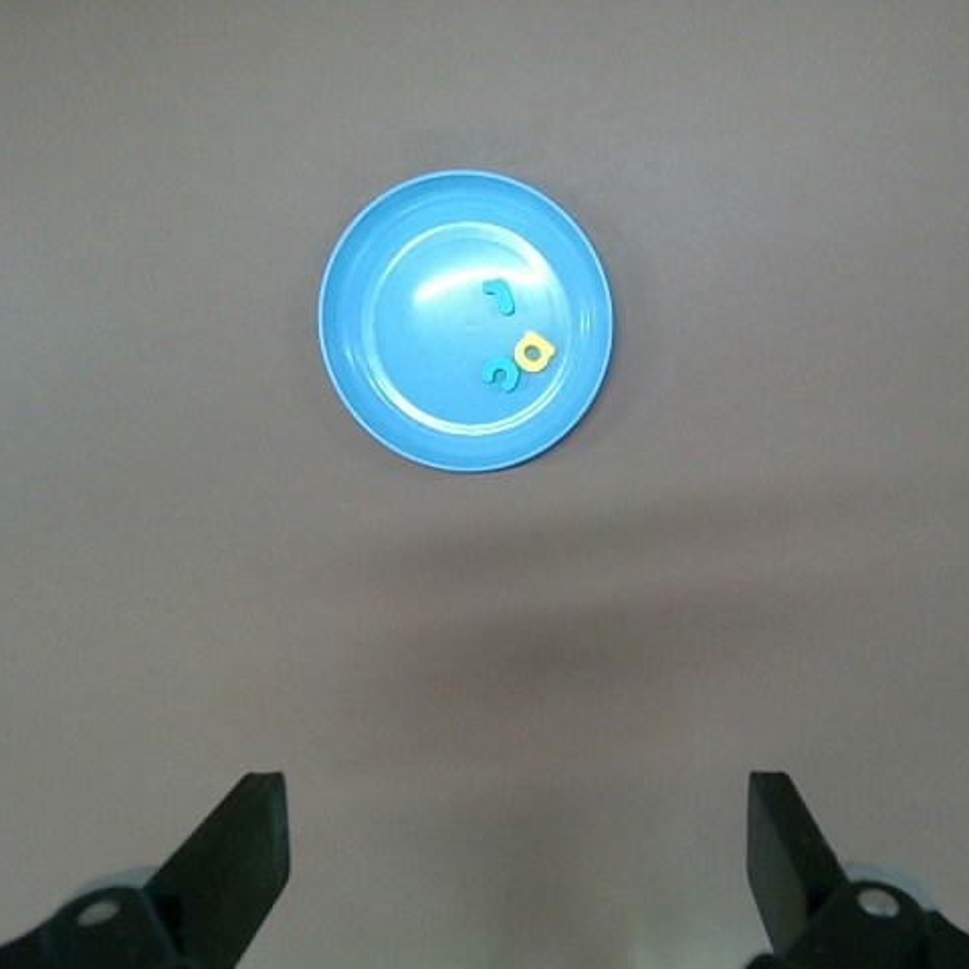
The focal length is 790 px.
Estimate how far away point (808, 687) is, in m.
0.593
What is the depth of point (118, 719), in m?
0.606
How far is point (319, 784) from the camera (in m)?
0.614
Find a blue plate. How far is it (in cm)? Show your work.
Pixel: (467, 303)
Opposite edges: (467, 172), (467, 471)
Size in pixels = 471 − 172 = 299 px
True size ≈ 19.8 cm
Distance = focal length × true size / size in pixels = 790 × 19.8 / 299 = 52.3 cm
